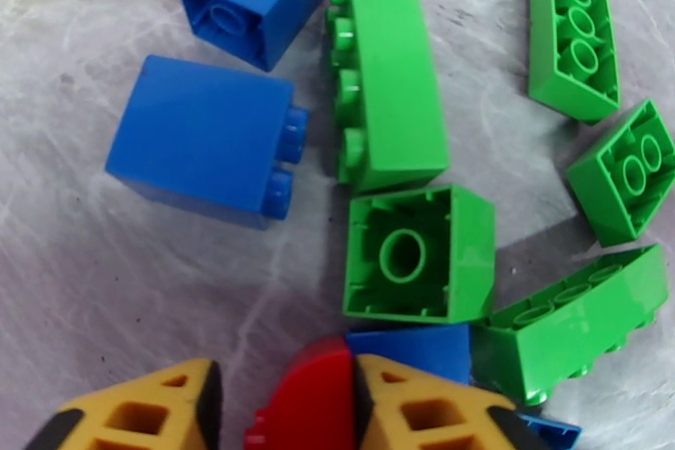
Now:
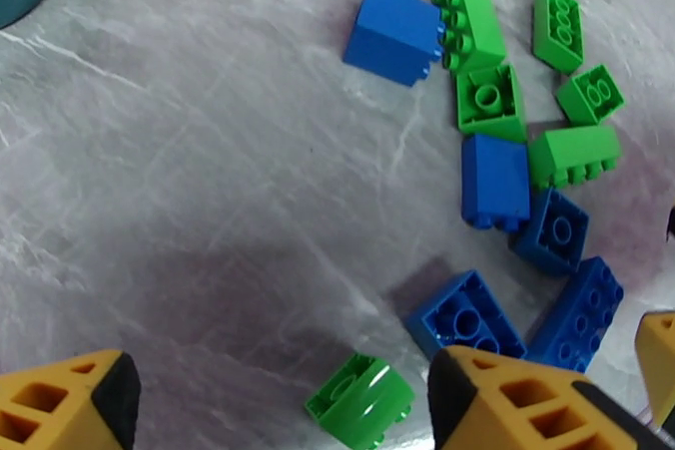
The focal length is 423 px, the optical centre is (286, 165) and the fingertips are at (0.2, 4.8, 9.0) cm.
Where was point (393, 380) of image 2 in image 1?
out of view
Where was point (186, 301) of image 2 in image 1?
out of view
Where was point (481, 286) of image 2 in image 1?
out of view
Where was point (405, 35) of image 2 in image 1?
[196, 176]
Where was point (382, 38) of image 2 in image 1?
[157, 186]
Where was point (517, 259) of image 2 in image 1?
out of view
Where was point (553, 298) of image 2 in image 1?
out of view
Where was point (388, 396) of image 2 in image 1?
out of view
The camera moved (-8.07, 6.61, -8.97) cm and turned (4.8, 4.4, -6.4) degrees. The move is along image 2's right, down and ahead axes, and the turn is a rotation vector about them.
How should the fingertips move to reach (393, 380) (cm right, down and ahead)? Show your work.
Match in image 1: out of view, so can't triangulate
Estimated depth ≈ 12.8 cm
Right of the camera ≈ 3.7 cm
Down from the camera ≈ 7.4 cm
From the fingertips = (right, down, depth) − fingertips = (3.7, 7.4, 12.8) − (0.2, 4.8, 9.0) = (3.5, 2.6, 3.8) cm
Between the fingers? no
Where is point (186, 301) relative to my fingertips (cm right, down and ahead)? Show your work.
Match in image 1: out of view, so can't triangulate
Estimated depth ≈ 15.9 cm
Right of the camera ≈ -4.0 cm
Down from the camera ≈ 5.4 cm
From the fingertips = (right, down, depth) − fingertips = (-4.0, 5.4, 15.9) − (0.2, 4.8, 9.0) = (-4.2, 0.6, 6.9) cm
Between the fingers? no
